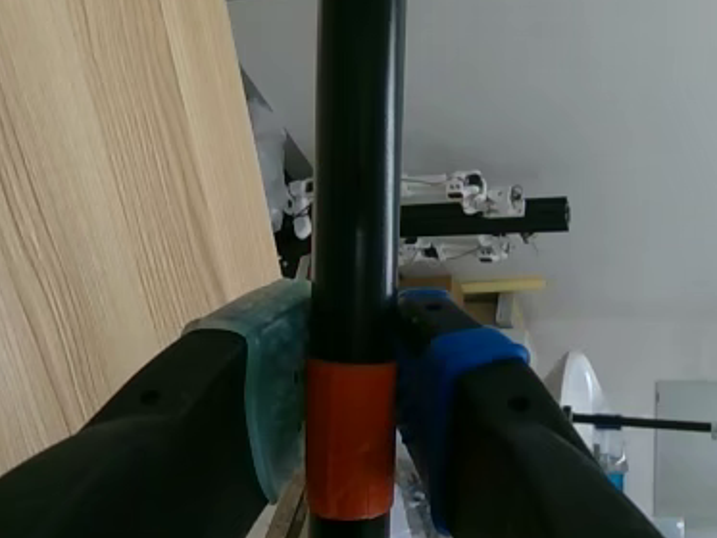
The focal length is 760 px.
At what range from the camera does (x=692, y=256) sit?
1913mm

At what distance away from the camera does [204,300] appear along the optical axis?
511 millimetres

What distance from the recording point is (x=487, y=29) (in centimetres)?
141.2

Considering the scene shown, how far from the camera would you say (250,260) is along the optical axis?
0.563 meters

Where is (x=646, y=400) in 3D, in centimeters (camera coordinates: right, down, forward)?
(87.7, 40.1, 220.9)

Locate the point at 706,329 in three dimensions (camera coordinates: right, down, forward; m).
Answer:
(1.044, 0.181, 2.167)

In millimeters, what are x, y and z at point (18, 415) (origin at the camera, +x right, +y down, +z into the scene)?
(-164, 72, 376)

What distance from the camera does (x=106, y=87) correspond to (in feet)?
1.423

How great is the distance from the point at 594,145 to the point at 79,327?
142.2cm

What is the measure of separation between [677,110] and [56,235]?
1.370m

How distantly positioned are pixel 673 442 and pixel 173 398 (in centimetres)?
233.1

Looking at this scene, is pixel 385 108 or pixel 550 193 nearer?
pixel 385 108

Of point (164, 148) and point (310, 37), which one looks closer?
point (164, 148)

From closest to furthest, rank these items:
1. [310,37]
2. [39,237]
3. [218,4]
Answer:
[39,237] → [218,4] → [310,37]

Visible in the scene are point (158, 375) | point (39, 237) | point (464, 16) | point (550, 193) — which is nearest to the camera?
point (158, 375)

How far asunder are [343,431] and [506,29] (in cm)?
140.2

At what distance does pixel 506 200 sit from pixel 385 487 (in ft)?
5.178

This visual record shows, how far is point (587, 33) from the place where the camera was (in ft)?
4.458

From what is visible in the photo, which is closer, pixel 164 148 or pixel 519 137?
pixel 164 148

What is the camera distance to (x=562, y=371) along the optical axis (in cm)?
191.3

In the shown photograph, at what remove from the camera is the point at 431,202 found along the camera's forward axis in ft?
5.790

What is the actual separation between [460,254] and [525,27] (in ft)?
2.182

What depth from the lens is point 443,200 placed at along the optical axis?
68.88 inches
